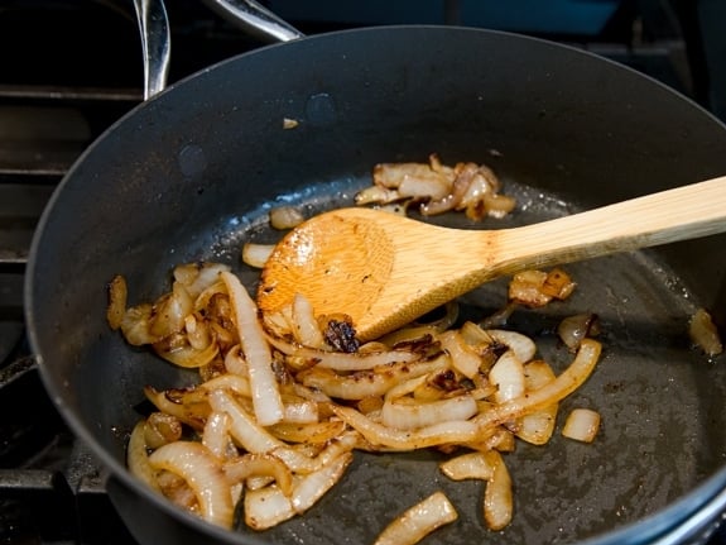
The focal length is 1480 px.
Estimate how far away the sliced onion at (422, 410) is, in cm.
52.5
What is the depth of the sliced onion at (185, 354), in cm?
55.2
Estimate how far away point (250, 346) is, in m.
0.537
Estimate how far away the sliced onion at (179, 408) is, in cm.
52.5
